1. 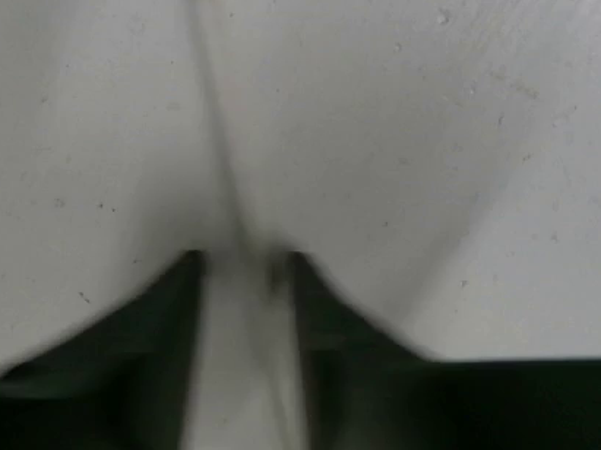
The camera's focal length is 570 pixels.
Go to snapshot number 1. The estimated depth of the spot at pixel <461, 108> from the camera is 5 in.
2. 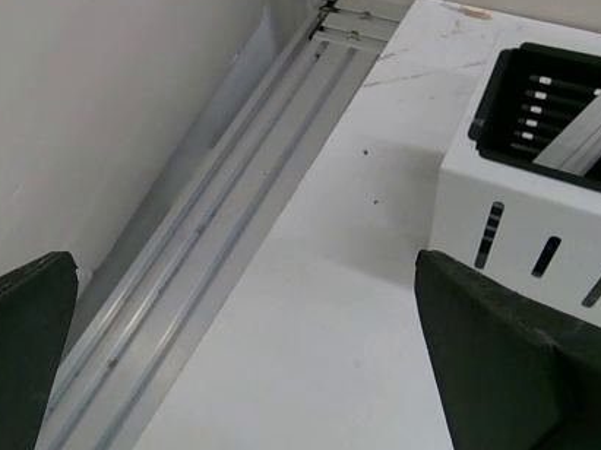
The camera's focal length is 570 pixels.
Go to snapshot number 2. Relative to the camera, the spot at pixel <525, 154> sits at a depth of 15 in.
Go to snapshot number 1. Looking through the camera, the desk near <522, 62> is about 5 in away.
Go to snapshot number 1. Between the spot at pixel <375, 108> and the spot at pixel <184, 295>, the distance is 2 in.
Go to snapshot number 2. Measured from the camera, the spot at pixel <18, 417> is 5 in away.
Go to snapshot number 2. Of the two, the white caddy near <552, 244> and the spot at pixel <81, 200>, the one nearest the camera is the white caddy near <552, 244>.
